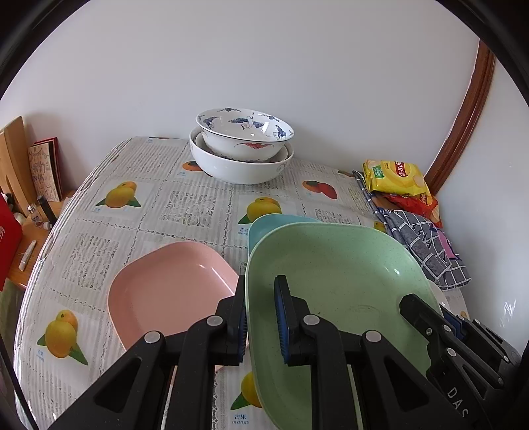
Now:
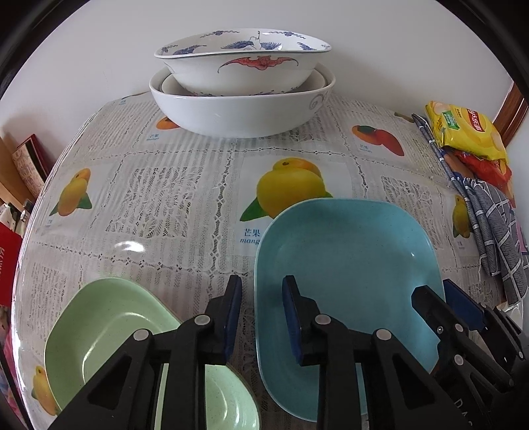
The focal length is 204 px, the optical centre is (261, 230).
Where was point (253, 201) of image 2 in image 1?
[244, 216]
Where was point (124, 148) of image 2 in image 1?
[161, 175]
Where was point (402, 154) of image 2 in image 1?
[335, 198]
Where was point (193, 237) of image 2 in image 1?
[213, 229]
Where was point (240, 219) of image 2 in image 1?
[239, 223]
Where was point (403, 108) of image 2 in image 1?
[346, 166]
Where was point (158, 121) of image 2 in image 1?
[182, 163]
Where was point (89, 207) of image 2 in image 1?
[139, 206]
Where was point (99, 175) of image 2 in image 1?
[143, 188]
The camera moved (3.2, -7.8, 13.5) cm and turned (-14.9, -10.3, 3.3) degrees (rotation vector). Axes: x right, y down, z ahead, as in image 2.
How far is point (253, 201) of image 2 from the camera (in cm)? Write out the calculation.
Match in image 1: (244, 216)
Lens distortion: small
Without the rotation = (244, 216) rotated by (14.9, 10.3, -3.3) degrees = (279, 160)
Shift in y = 160 - 201 = -41 px
Pixels from centre = 160 - 230 = -70 px
Depth = (focal length × move down - pixels from centre × move ahead) / shift = (204 × (-7.8) - (-70) × 13.5) / (-41) = (-1591.2 - (-945)) / (-41) = -646.2 / (-41) = 15.8 cm
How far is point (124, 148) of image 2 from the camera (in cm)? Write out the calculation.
Match in image 1: (161, 175)
Lens distortion: too large to triangulate
Depth ≈ 18.9 cm
